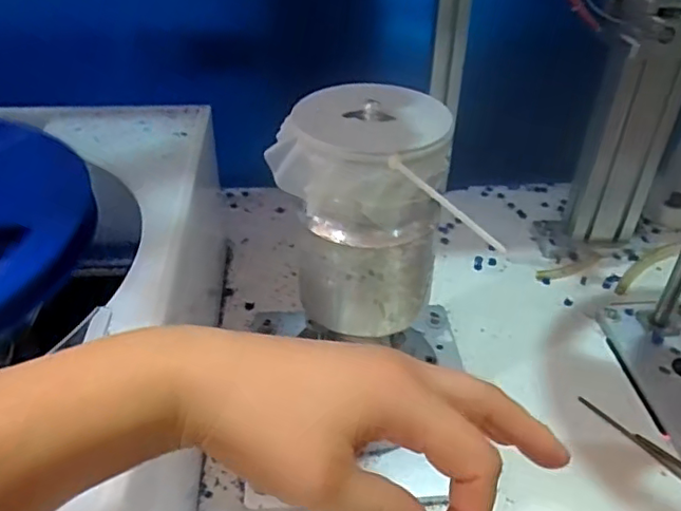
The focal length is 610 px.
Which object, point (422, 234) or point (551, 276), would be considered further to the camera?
point (551, 276)

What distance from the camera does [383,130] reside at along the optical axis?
0.39m

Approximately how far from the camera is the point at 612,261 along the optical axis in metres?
0.76

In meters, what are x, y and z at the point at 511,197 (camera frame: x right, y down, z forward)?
(0.251, -0.084, 0.883)

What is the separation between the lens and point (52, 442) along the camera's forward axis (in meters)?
0.20

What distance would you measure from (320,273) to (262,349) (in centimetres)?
22.0

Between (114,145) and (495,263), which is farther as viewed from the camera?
(495,263)

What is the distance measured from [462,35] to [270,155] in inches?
17.96

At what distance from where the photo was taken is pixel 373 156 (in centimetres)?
36.7

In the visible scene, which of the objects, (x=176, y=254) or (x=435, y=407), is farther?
(x=176, y=254)

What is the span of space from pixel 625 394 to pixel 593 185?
267 mm

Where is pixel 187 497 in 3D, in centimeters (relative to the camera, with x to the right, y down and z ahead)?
(-12.3, 19.5, 49.3)

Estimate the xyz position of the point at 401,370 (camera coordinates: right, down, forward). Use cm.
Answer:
(2.3, 4.3, 23.0)

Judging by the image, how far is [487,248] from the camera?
0.78 m

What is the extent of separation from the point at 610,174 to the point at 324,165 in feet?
1.57

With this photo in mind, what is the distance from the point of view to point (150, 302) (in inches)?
16.28

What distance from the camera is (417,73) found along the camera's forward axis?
79.5 cm

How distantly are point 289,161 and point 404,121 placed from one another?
80mm

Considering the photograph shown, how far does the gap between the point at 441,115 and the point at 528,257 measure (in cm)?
41.5

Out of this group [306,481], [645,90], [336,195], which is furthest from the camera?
[645,90]

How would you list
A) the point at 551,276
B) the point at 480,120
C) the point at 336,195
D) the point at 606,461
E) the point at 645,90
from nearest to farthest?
1. the point at 336,195
2. the point at 606,461
3. the point at 645,90
4. the point at 551,276
5. the point at 480,120

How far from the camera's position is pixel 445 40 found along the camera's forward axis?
2.508 feet

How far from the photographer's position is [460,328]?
0.66 metres
